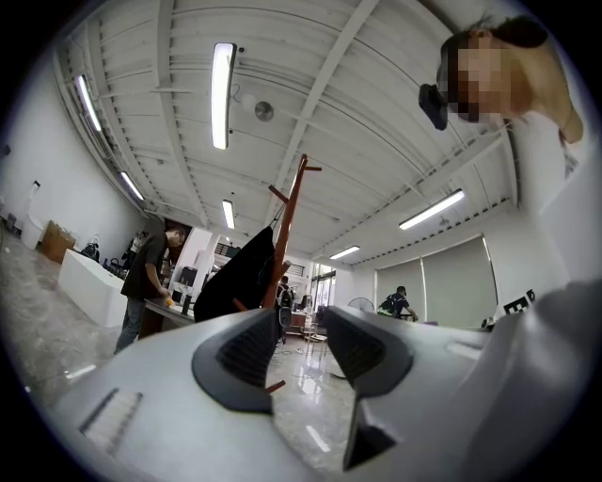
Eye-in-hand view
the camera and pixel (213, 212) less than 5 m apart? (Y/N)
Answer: Y
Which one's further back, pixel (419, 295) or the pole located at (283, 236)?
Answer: Pixel (419, 295)
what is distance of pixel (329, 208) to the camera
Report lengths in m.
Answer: 2.711 m
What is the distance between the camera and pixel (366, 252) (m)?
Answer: 4.300 m
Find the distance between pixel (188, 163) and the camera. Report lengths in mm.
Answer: 2016 mm
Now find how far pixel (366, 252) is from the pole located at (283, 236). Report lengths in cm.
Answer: 440.0 cm
